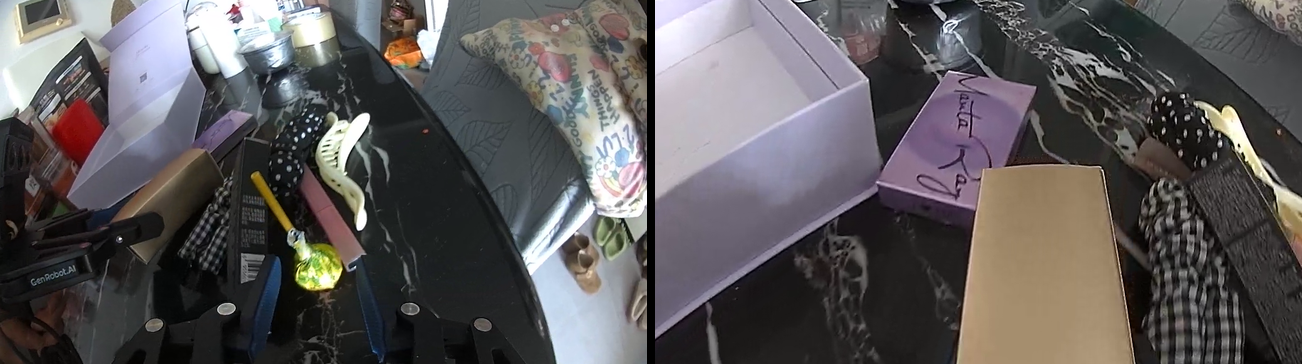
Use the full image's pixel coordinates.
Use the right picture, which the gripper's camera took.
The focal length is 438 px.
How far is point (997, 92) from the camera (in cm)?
21.4
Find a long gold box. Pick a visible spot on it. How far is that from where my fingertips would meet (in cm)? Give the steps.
Where the fingertips would meet: pixel (1039, 343), depth ~ 13.1 cm
Long gold box: pixel (1046, 288), depth ~ 10.4 cm
Forward = object depth - fingertip depth = 10.4 - 13.1 = -2.7 cm
Right of the fingertips ~ 0.2 cm
Down from the fingertips ~ -2.1 cm
Total distance = sqrt(forward**2 + right**2 + down**2) = sqrt((-2.7)**2 + 0.2**2 + (-2.1)**2) = 3.4 cm
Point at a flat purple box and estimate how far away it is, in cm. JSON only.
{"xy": [957, 146], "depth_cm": 18.8}
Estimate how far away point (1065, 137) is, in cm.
22.6
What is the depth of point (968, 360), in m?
0.093
